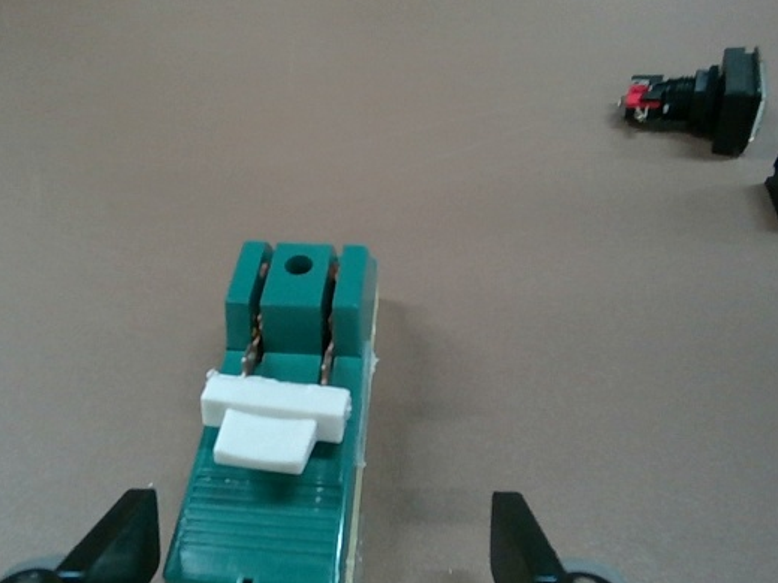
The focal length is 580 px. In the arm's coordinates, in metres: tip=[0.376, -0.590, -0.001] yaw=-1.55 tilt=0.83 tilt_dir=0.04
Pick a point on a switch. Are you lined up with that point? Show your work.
Switch: pixel (285, 503)
Going straight down, the gripper lands at: (324, 525)
Offset right in the image ≈ -0.008 m
Offset up in the image ≈ -0.003 m
Image right, in the arm's axes = (cos(yaw), sin(yaw)) = (cos(-1.55), sin(-1.55)) = (0.021, -1.000)
Image up, in the arm's axes = (-sin(yaw), cos(yaw)) = (1.000, 0.021)
Move = offset right * image right + offset up * image up = -0.008 * (0.021, -1.000) + (-0.003) * (1.000, 0.021) = (-0.003, 0.008) m
Target = tip + move = (0.376, -0.590) + (-0.003, 0.008) = (0.373, -0.582) m
Length of the move = sqrt((-0.003)^2 + 0.008^2) = 0.009 m
Lined up (within 0.02 m)? 0.009 < 0.02, so yes
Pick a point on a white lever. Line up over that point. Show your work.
White lever: pixel (276, 417)
Going straight down, the gripper lands at: (324, 525)
Offset right in the image ≈ -0.010 m
Offset up in the image ≈ 0.014 m
Image right, in the arm's axes = (cos(yaw), sin(yaw)) = (cos(-1.55), sin(-1.55)) = (0.021, -1.000)
Image up, in the arm's axes = (-sin(yaw), cos(yaw)) = (1.000, 0.021)
Move = offset right * image right + offset up * image up = -0.010 * (0.021, -1.000) + 0.014 * (1.000, 0.021) = (0.014, 0.010) m
Target = tip + move = (0.376, -0.590) + (0.014, 0.010) = (0.390, -0.580) m
Length of the move = sqrt(0.014^2 + 0.010^2) = 0.017 m
Lined up before moving (within 0.02 m)? 0.017 < 0.02, so yes
